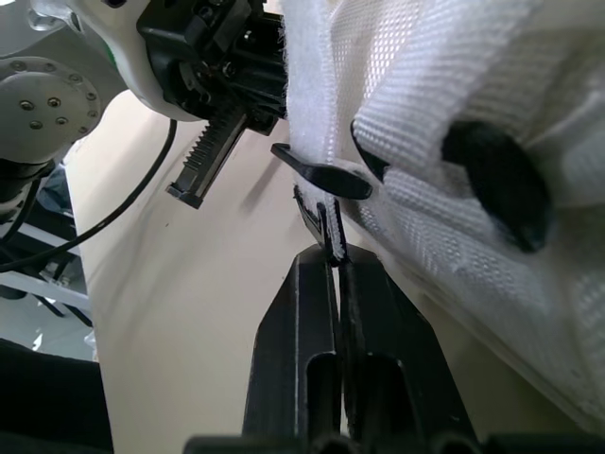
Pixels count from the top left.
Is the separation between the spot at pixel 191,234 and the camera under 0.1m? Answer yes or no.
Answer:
no
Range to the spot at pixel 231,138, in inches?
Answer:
That's 6.1in.
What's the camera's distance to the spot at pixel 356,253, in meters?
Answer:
Looks like 0.088m.
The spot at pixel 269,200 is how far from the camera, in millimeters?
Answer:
172mm or so.
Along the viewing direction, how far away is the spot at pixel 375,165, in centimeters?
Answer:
I'd estimate 6.4cm.
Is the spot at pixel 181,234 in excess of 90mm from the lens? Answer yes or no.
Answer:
yes
